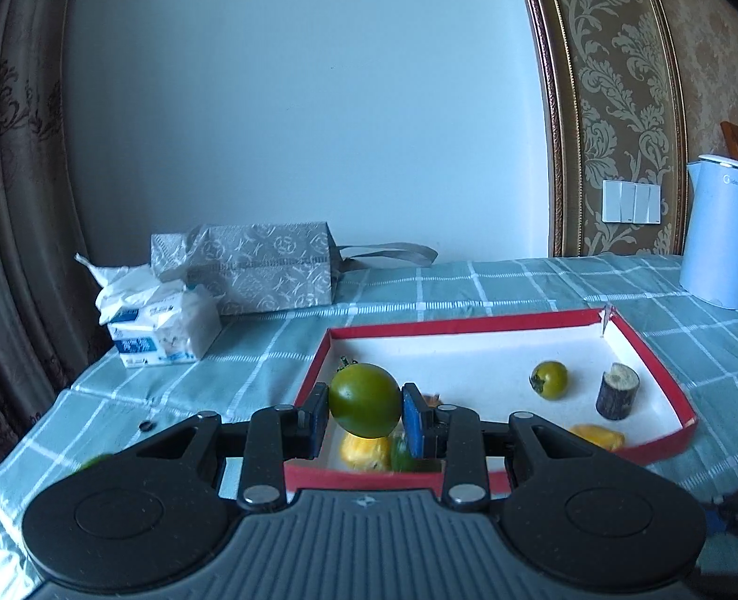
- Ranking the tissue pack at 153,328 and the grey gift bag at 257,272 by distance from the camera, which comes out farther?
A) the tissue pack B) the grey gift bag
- B) the grey gift bag
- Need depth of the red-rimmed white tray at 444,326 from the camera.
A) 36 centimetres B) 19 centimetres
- A) 36 centimetres
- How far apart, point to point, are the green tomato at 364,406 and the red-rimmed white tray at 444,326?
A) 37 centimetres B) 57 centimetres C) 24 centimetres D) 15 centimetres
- C) 24 centimetres
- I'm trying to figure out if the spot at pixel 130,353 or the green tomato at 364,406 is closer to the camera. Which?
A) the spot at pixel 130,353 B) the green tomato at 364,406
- B) the green tomato at 364,406
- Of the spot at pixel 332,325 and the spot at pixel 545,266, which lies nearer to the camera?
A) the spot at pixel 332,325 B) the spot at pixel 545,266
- A) the spot at pixel 332,325
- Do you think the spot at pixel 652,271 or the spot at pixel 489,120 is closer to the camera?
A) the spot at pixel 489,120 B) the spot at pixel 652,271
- B) the spot at pixel 652,271
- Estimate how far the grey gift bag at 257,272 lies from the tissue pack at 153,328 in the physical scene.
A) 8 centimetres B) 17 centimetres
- B) 17 centimetres
